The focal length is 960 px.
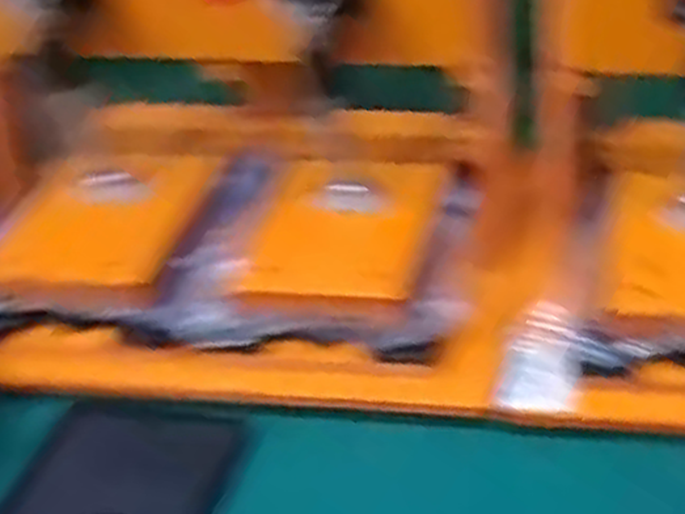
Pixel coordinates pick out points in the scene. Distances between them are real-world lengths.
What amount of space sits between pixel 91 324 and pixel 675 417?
366 mm

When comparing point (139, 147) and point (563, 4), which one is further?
point (139, 147)

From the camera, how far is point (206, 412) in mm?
602

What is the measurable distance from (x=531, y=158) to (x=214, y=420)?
0.25 m

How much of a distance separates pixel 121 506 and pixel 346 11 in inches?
11.92

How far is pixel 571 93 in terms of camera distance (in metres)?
0.58

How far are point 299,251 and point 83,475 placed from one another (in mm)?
178

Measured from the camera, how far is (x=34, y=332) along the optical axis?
25.55 inches

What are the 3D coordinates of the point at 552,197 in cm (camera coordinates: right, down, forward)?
(13.5, -3.9, 61.0)

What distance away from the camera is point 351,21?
571 millimetres

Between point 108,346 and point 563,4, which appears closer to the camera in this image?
point 563,4

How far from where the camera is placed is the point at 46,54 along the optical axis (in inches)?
25.31

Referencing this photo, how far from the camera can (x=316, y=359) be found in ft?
1.92

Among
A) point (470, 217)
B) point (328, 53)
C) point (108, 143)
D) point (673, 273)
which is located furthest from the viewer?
point (108, 143)

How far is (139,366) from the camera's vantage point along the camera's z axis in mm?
621

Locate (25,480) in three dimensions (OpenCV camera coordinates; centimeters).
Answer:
(-17.4, 13.0, 59.5)

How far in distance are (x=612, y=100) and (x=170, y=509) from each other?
1.301ft

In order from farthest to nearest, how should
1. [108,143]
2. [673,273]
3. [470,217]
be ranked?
[108,143] → [470,217] → [673,273]

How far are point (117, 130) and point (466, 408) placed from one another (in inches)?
12.50

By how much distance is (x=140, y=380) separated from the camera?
24.35 inches

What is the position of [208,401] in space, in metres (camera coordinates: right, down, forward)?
(-0.076, 0.088, 0.604)

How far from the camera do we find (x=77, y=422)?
618mm
